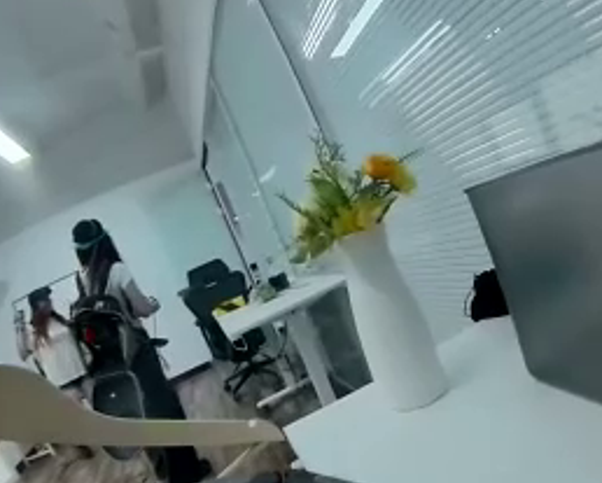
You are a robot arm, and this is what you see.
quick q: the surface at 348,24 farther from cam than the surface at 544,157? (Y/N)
Y
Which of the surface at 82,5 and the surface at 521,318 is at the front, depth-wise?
surface at 521,318
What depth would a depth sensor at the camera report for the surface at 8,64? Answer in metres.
2.37
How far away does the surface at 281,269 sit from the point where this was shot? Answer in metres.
2.73
